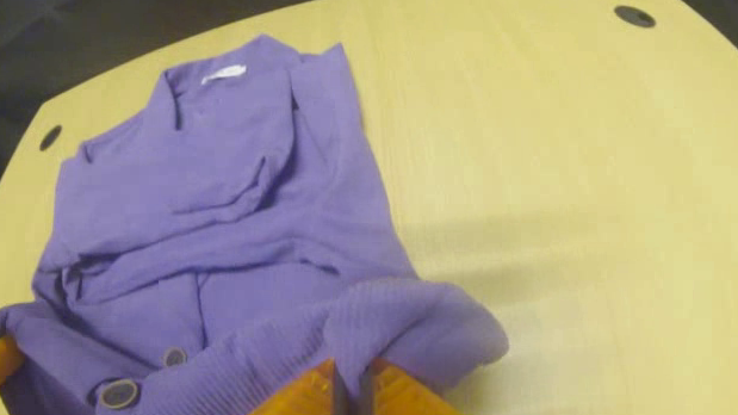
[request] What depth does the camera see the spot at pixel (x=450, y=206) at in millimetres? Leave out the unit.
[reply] 258
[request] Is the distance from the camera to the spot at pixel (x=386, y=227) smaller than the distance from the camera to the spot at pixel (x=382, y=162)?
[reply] Yes
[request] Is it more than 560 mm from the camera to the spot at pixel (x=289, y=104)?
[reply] No
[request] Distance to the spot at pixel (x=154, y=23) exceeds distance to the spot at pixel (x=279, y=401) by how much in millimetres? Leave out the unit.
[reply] 341
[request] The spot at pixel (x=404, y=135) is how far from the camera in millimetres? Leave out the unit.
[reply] 300
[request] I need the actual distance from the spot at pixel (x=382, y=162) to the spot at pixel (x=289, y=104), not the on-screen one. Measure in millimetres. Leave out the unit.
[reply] 100
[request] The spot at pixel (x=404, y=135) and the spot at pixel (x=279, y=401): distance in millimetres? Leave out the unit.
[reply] 244
